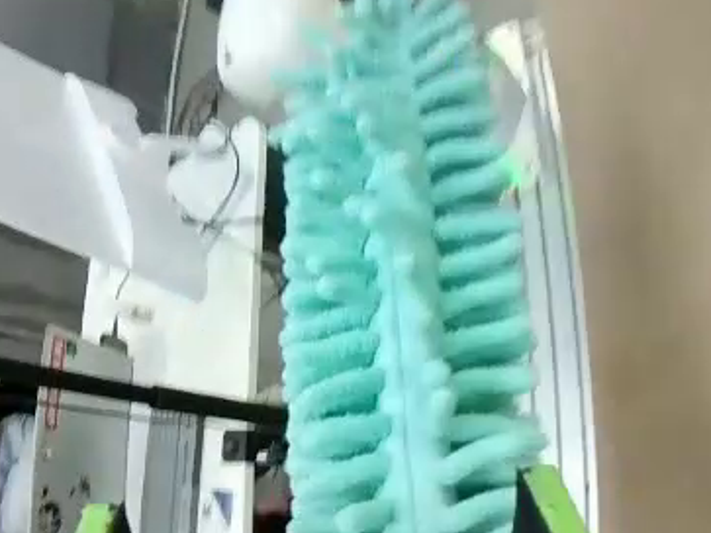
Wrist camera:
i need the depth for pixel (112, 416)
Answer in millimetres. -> Its depth is about 1085 mm.
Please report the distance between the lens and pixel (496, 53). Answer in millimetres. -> 888 mm.
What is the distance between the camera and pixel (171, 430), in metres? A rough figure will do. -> 1.02 m or so.
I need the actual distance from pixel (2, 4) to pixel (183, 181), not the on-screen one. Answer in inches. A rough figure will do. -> I'd say 94 in.
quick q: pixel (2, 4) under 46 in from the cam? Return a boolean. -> false
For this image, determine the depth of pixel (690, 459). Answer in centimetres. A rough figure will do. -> Maybe 48 cm.
